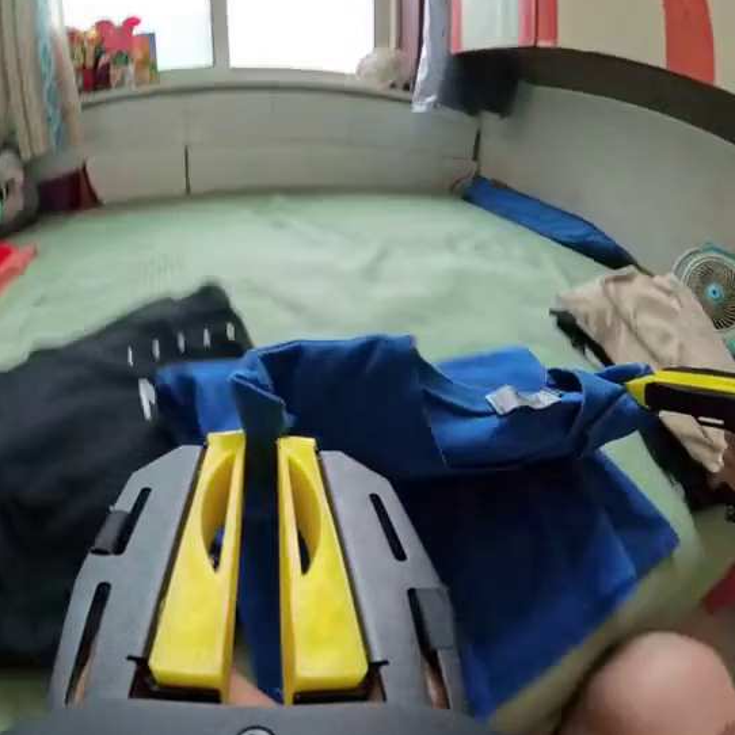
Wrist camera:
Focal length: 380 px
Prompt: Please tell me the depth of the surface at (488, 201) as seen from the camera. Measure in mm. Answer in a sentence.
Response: Along the camera's viewing axis, the surface at (488, 201) is 1574 mm out.

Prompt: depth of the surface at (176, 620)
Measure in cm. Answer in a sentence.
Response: Measured from the camera, the surface at (176, 620) is 5.4 cm away.

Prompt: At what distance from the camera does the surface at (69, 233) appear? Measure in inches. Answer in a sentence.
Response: Relative to the camera, the surface at (69, 233) sits at a depth of 35.7 in.

